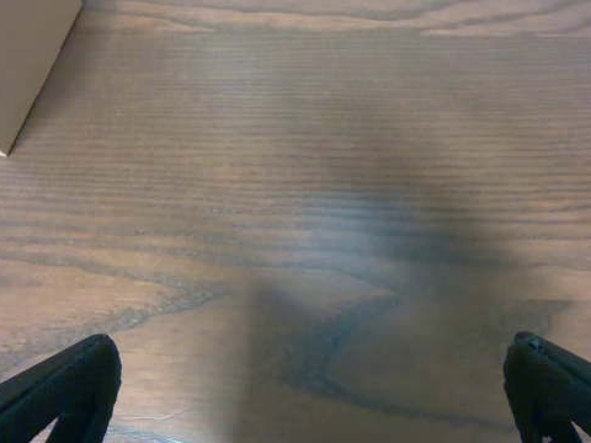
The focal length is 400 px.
**Question:** Say which is more distant from the camera: the point at (490, 132) or the point at (291, 259).
**Answer:** The point at (490, 132).

**Question:** How do the point at (171, 235) and the point at (44, 47) compare, which is closer to the camera?
**Answer:** The point at (171, 235).

**Question:** What's the depth to the point at (299, 117)?
**Answer:** About 23.2 centimeters.

**Question:** Compute the depth of the point at (344, 167) in camera coordinates.
**Answer:** About 21.5 centimeters.

